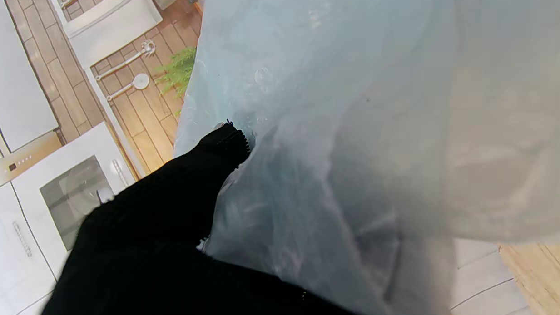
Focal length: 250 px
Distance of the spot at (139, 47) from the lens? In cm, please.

The z-distance from the camera to the spot at (139, 47) is 46.2 cm.

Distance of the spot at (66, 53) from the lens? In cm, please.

The z-distance from the camera to the spot at (66, 53) is 46.5 cm.

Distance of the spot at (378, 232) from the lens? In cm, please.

The z-distance from the camera to the spot at (378, 232) is 9.2 cm.

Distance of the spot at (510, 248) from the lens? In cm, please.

The z-distance from the camera to the spot at (510, 248) is 33.9 cm.

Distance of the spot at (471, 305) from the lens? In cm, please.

The z-distance from the camera to the spot at (471, 305) is 39.7 cm.

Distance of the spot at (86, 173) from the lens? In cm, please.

The z-distance from the camera to the spot at (86, 173) is 43.1 cm.

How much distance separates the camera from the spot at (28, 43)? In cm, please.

The distance between the camera and the spot at (28, 43) comes out to 47.1 cm.

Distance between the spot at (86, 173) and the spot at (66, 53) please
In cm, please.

The vector from the spot at (86, 173) to the spot at (66, 53) has a length of 24.0 cm.

